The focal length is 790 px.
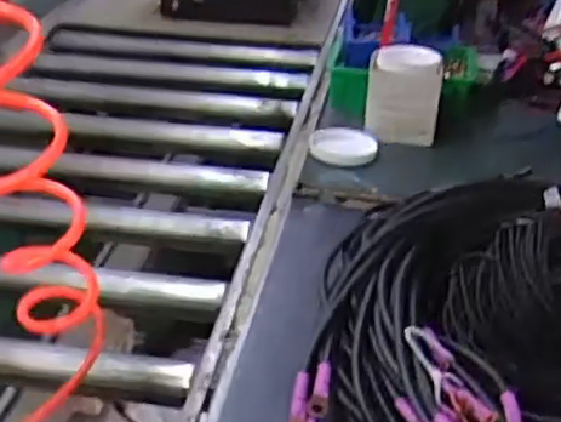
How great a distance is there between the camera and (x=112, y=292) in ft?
3.00

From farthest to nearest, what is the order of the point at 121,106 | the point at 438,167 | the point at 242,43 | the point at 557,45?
the point at 242,43
the point at 121,106
the point at 557,45
the point at 438,167

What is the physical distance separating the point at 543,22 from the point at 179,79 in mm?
683

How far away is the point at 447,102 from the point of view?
1259 mm

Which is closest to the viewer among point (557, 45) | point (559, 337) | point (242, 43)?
point (559, 337)

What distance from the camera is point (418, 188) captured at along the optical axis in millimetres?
1082

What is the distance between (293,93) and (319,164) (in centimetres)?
38.2

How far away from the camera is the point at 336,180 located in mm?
1091

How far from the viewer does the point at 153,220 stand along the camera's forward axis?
108.4 cm

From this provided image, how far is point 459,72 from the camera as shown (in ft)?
4.49

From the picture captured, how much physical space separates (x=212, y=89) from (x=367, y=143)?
0.44 m

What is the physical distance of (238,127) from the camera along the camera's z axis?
1.35 metres

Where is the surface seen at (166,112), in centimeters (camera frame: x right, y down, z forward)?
(-20.3, -17.6, 141.6)

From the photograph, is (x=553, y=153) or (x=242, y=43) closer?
(x=553, y=153)

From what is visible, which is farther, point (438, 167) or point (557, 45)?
point (557, 45)

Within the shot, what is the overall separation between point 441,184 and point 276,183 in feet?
0.77

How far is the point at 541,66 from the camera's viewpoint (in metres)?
1.34

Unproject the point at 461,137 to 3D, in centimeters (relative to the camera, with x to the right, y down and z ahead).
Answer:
(27.9, -11.3, 122.7)

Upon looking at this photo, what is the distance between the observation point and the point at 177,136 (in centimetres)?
135.0

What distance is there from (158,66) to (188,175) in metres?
0.53

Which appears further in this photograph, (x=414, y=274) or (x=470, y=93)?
(x=470, y=93)

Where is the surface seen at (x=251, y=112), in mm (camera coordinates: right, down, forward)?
(-52, -176, 1419)

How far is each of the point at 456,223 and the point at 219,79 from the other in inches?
32.66
